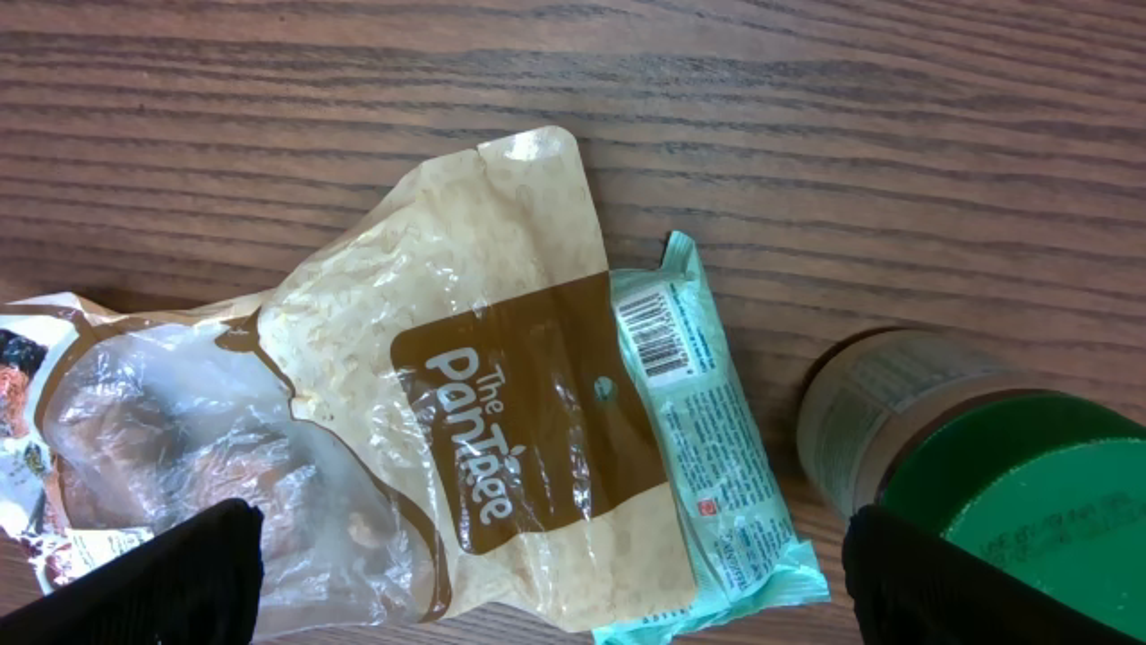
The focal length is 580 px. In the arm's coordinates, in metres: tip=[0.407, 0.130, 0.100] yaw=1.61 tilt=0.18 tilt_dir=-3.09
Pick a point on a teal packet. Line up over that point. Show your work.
Teal packet: pixel (718, 468)
Spot straight below the gripper: (569, 384)
Error right in the image ≈ 0.046 m
Error up in the image ≈ -0.031 m
Image right, in the arm's axes = (cos(yaw), sin(yaw)) = (cos(1.61), sin(1.61)) = (-0.039, 0.999)
Image up, in the arm's axes = (-sin(yaw), cos(yaw)) = (-0.999, -0.039)
Move = error right · image right + error up · image up = 0.046 · (-0.039, 0.999) + (-0.031) · (-0.999, -0.039) = (0.029, 0.047) m
New position = tip + move = (0.407, 0.130) + (0.029, 0.047) = (0.436, 0.177) m
Length of the move = √(0.029² + 0.047²) = 0.055 m
Already lined up (within 0.02 m)? 0.055 ≥ 0.02, so no
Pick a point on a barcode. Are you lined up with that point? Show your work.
Barcode: pixel (661, 332)
Spot straight below the gripper: (569, 384)
Error right in the image ≈ 0.026 m
Error up in the image ≈ 0.012 m
Image right, in the arm's axes = (cos(yaw), sin(yaw)) = (cos(1.61), sin(1.61)) = (-0.039, 0.999)
Image up, in the arm's axes = (-sin(yaw), cos(yaw)) = (-0.999, -0.039)
Move = error right · image right + error up · image up = 0.026 · (-0.039, 0.999) + 0.012 · (-0.999, -0.039) = (-0.013, 0.026) m
New position = tip + move = (0.407, 0.130) + (-0.013, 0.026) = (0.394, 0.156) m
Length of the move = √((-0.013)² + 0.026²) = 0.029 m
Lined up (within 0.02 m)? 0.029 ≥ 0.02, so no
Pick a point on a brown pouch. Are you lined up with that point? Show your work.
Brown pouch: pixel (484, 412)
Spot straight below the gripper: (569, 384)
Error right in the image ≈ -0.023 m
Error up in the image ≈ -0.006 m
Image right, in the arm's axes = (cos(yaw), sin(yaw)) = (cos(1.61), sin(1.61)) = (-0.039, 0.999)
Image up, in the arm's axes = (-sin(yaw), cos(yaw)) = (-0.999, -0.039)
Move = error right · image right + error up · image up = -0.023 · (-0.039, 0.999) + (-0.006) · (-0.999, -0.039) = (0.007, -0.023) m
New position = tip + move = (0.407, 0.130) + (0.007, -0.023) = (0.414, 0.107) m
Length of the move = √(0.007² + (-0.023)²) = 0.024 m
Lined up (within 0.02 m)? 0.024 ≥ 0.02, so no
